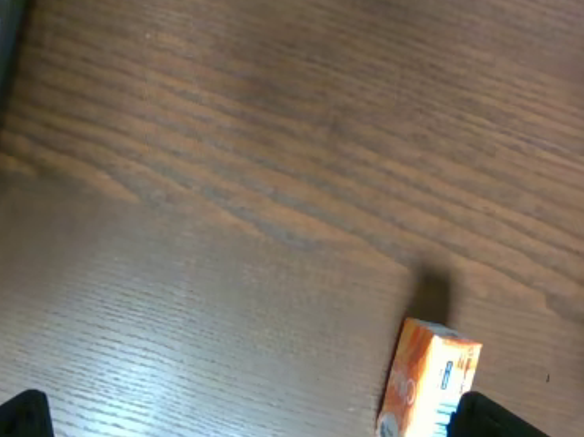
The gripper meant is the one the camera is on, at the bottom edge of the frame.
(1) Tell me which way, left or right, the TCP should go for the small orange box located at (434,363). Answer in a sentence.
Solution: Relative to my fingers, the small orange box located at (434,363) is on my right.
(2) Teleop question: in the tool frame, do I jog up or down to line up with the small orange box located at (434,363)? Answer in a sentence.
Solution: For pointing at the small orange box located at (434,363), the required vertical shift in the gripper's frame is down.
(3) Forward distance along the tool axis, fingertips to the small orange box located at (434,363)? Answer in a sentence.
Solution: The remaining forward travel before the fingers are even with the small orange box located at (434,363) is 12.2 centimeters.
